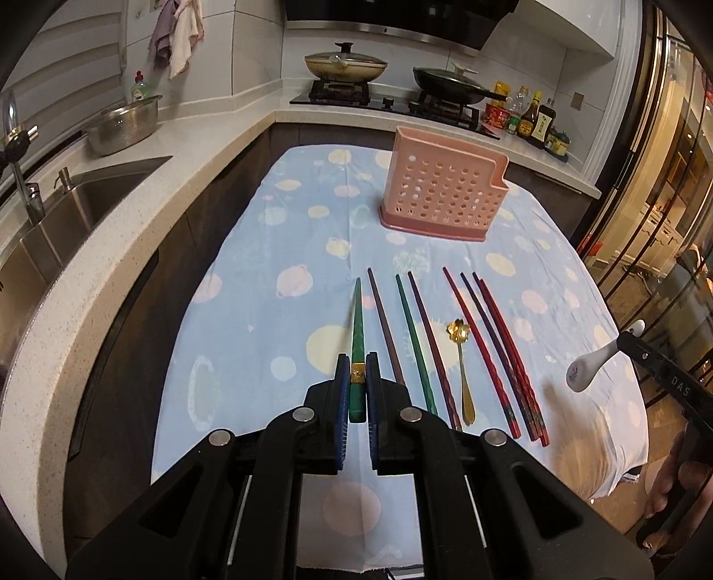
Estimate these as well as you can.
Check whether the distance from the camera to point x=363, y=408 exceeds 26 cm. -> No
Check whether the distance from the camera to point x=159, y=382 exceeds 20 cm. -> Yes
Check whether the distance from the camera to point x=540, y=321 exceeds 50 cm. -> No
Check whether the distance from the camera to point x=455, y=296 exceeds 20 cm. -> Yes
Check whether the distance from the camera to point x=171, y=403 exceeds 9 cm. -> Yes
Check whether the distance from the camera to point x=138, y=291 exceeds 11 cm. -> Yes
